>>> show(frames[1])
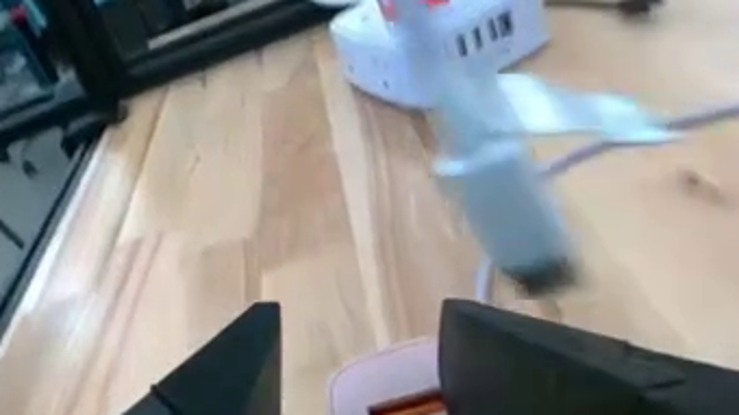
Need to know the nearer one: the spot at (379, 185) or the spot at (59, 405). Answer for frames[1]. The spot at (59, 405)
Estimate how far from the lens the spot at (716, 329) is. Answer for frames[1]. 205 mm
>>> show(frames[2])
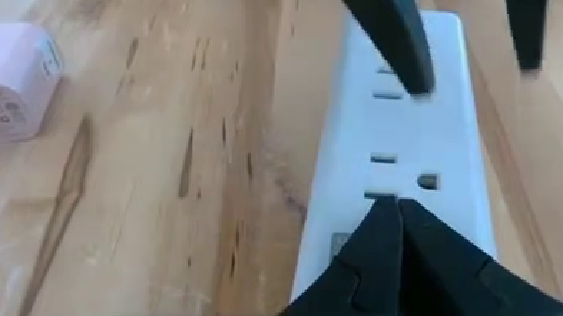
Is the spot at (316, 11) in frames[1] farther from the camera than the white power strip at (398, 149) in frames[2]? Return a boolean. True
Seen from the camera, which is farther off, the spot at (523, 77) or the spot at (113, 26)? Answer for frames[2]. The spot at (113, 26)
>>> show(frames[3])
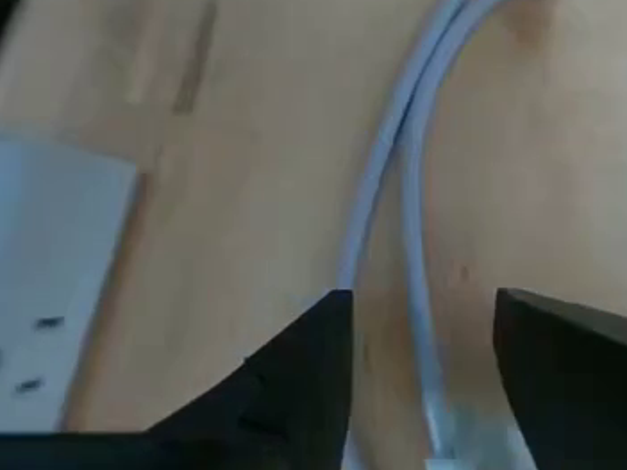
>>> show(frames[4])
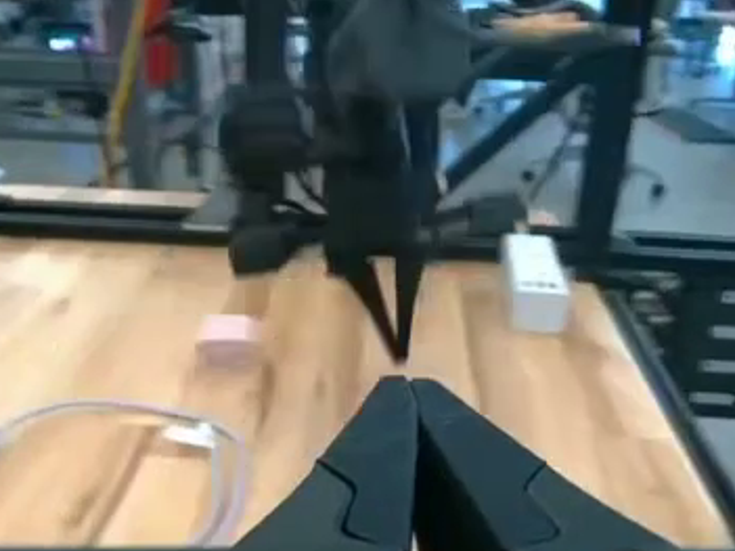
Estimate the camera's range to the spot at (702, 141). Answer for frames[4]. 4198 mm
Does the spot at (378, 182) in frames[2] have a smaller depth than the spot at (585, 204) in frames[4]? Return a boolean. True
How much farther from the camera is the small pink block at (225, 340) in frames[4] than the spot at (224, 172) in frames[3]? 390 mm
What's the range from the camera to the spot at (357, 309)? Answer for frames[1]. 260 mm
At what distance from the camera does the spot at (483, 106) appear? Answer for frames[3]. 123 mm
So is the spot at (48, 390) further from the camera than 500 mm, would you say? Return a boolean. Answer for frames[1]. False
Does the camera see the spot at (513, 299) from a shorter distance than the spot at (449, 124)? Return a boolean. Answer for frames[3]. True
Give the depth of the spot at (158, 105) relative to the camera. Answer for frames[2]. 222 mm
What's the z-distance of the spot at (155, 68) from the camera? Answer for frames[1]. 614 mm
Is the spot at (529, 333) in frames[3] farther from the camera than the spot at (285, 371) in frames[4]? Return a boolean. False
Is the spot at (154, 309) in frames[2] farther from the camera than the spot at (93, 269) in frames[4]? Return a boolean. False
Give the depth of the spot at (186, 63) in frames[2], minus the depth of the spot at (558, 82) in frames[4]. -418 mm
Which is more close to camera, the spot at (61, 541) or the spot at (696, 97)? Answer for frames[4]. The spot at (61, 541)
